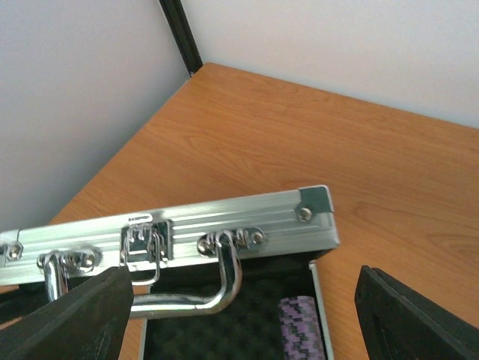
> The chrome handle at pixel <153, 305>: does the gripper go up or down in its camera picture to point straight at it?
Down
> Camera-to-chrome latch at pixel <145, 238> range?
15.8 centimeters
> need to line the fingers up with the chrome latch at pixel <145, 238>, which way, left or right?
Left
